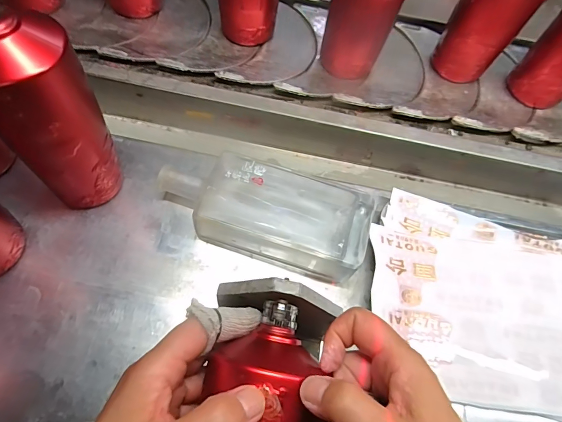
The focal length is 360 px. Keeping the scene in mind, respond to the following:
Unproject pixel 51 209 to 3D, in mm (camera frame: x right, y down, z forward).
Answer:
(-254, -1, 385)

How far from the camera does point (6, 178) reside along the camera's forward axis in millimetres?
397

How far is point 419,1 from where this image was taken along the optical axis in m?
0.56

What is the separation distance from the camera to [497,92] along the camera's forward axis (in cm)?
51.0

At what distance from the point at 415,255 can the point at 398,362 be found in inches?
8.35

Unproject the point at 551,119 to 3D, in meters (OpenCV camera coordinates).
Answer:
(0.362, -0.122, 0.495)

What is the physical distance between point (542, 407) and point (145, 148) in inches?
19.84

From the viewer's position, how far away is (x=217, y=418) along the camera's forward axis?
0.17 m

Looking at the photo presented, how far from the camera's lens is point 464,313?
1.237ft

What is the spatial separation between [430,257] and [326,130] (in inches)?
7.49

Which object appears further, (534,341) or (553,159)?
(553,159)

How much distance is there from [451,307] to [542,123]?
0.30 metres

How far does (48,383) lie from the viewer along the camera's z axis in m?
0.31

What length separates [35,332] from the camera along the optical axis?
1.070 feet

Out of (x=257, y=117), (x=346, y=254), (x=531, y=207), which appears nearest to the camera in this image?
(x=346, y=254)

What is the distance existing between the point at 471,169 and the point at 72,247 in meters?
0.47

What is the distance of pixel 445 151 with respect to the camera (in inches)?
17.46

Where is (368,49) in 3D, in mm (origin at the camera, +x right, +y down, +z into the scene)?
(110, -205, 460)

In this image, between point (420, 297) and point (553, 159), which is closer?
point (420, 297)

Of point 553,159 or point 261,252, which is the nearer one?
point 261,252

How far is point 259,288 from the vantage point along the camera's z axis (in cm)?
25.0

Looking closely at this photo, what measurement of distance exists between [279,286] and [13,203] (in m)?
0.33

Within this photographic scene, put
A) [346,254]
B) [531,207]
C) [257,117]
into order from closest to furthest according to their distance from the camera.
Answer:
[346,254] < [257,117] < [531,207]
